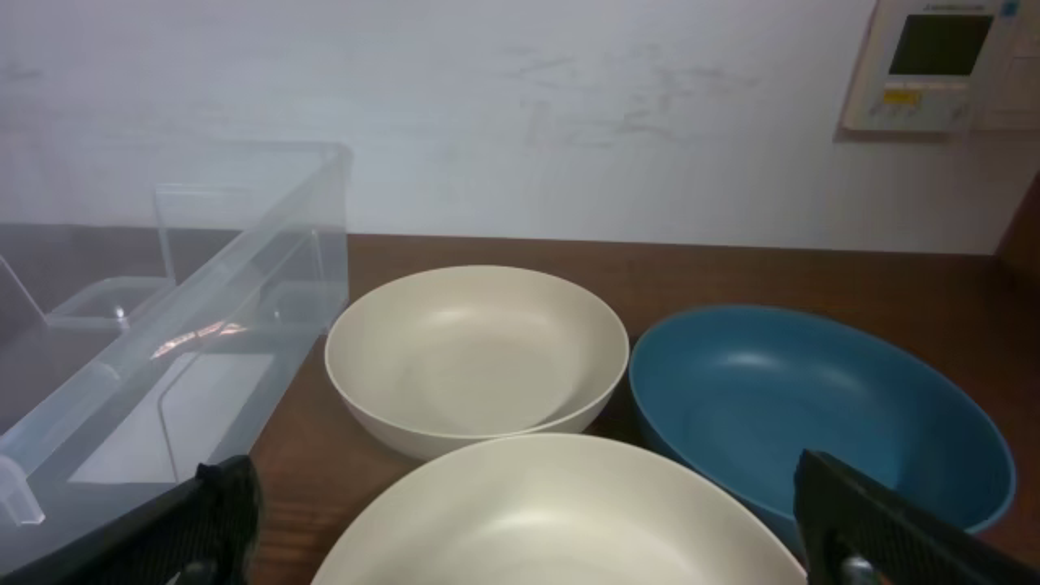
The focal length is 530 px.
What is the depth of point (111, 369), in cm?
17.2
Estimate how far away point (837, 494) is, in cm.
8.1
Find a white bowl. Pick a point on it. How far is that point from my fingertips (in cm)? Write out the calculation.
Where the fingertips would meet: at (514, 484), depth ≈ 9.5 cm
White bowl: at (478, 350), depth ≈ 42.5 cm
Ahead = object depth - fingertip depth = 42.5 - 9.5 = 33.0 cm
Right of the fingertips ≈ -2.9 cm
Down from the fingertips ≈ 1.3 cm
Distance = √(ahead² + right² + down²) = √(33.0² + (-2.9)² + 1.3²) = 33.2 cm
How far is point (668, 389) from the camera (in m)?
0.37
